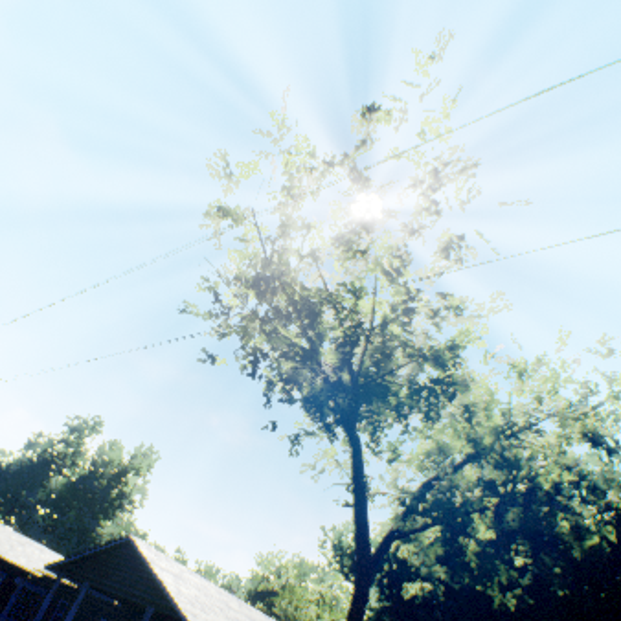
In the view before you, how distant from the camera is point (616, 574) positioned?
136ft

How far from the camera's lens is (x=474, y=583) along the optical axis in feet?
48.8

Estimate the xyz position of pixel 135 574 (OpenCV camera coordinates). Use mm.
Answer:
(-6965, 10497, 21566)

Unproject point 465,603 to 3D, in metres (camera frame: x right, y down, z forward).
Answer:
(9.51, 18.64, 36.84)

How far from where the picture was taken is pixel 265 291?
19899mm

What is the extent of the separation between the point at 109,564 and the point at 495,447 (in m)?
16.0

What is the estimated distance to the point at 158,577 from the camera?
776 inches

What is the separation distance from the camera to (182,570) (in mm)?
23139

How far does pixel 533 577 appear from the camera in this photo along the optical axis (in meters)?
39.0

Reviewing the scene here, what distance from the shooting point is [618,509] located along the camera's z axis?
637 inches

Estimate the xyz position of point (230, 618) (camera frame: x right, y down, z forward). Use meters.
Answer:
(-3.16, 12.05, 21.53)

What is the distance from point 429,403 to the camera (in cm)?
1440

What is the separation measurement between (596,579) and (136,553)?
30.9 metres

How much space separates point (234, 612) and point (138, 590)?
169 inches

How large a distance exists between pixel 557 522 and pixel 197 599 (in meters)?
12.6

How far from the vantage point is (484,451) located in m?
19.1
